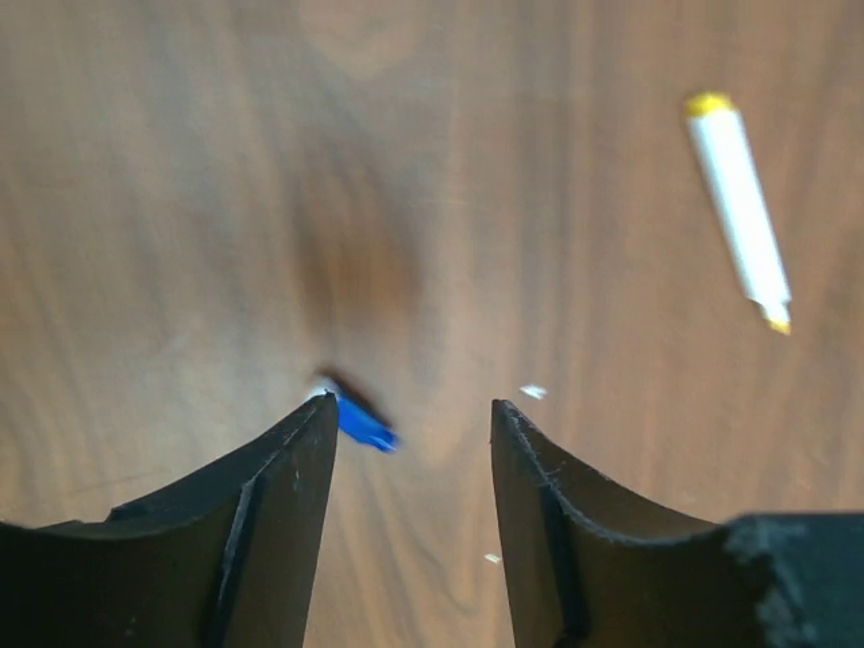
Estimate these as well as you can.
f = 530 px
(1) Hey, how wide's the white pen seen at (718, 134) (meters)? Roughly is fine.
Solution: 0.02
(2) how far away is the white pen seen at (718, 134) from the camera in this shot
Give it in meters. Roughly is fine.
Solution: 0.20
